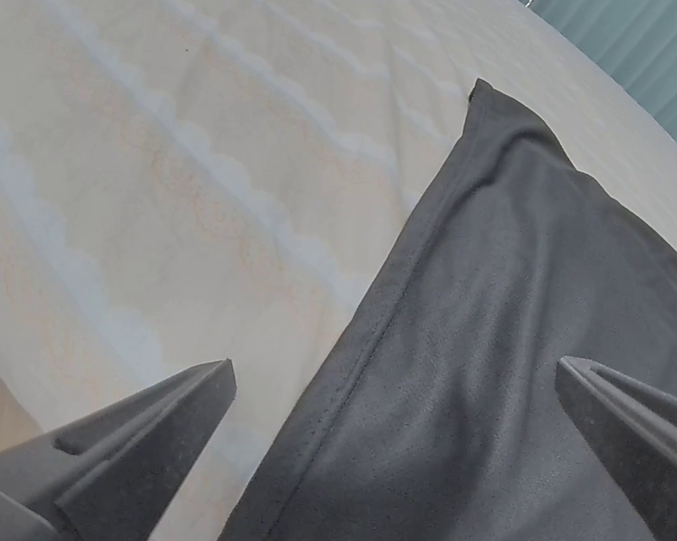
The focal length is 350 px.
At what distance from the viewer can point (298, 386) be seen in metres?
0.132

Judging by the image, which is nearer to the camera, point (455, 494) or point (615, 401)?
point (615, 401)

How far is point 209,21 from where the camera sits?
0.678 ft

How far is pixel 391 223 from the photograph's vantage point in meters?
0.180

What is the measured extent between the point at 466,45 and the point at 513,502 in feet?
1.515

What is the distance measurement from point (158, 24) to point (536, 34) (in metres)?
0.849

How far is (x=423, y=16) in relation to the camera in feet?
1.197

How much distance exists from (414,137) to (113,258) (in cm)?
19.3

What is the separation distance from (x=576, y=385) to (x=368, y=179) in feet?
0.476

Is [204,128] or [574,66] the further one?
[574,66]

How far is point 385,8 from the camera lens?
326mm

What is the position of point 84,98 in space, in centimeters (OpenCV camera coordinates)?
(-13.2, -7.8, 14.5)

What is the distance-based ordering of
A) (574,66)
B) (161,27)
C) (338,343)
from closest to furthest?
(338,343)
(161,27)
(574,66)

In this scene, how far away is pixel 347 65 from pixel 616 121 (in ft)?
2.085

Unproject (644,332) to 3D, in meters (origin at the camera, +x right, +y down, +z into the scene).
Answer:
(0.222, 0.058, 0.205)

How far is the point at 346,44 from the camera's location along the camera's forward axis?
0.253 m

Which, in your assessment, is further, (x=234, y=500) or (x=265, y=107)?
(x=265, y=107)

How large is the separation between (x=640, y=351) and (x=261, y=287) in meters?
0.249

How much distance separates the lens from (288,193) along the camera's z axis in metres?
0.168

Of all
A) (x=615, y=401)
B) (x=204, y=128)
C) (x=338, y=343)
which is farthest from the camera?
(x=204, y=128)

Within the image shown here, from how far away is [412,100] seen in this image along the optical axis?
0.250 m

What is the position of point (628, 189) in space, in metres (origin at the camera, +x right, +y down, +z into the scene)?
(0.379, -0.091, 0.356)

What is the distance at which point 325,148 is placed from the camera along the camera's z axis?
0.622 ft
